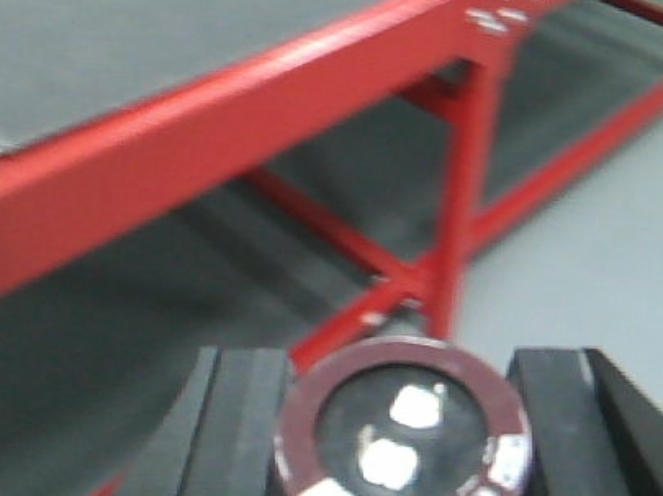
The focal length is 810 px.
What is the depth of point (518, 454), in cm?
9.7
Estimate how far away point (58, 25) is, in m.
0.692
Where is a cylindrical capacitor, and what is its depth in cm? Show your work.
Location: (405, 436)
Opposite edges: (279, 472), (527, 472)
Size in pixels = 527 - 279 = 248 px
Actual size ≈ 2.9 cm
Distance = focal length × actual size / size in pixels = 810 × 2.9 / 248 = 9.5 cm
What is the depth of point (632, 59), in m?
2.393
